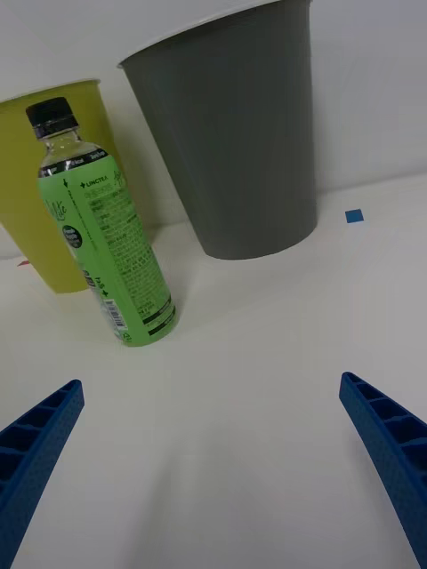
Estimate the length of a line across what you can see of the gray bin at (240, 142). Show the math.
True span ≈ 23.8 cm
Edge pixels: (207, 17), (305, 238)
Span in the image = √((305 − 207)² + (238 − 17)²) = 242 px
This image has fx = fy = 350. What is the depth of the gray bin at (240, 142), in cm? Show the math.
Depth = focal length × true span / span in the image = 350 × 23.8 / 242 = 34.4 cm
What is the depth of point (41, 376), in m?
0.326
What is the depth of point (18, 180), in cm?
38.1
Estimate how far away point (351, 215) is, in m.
0.433
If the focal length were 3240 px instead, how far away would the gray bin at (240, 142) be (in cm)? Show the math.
Depth = focal length × true span / span in the image = 3240 × 23.8 / 242 = 318.6 cm
